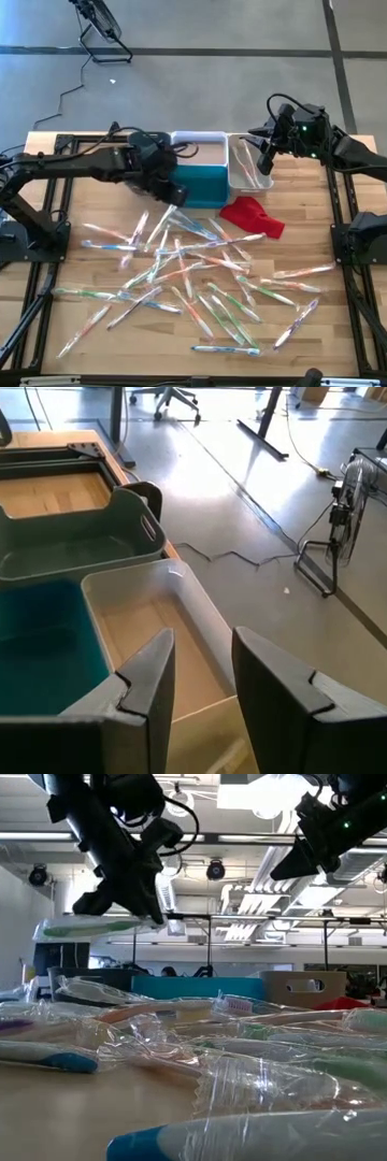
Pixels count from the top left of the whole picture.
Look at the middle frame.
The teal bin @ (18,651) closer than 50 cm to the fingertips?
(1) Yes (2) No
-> 1
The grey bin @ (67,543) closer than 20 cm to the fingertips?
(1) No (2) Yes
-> 1
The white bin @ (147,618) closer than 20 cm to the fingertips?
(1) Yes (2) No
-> 2
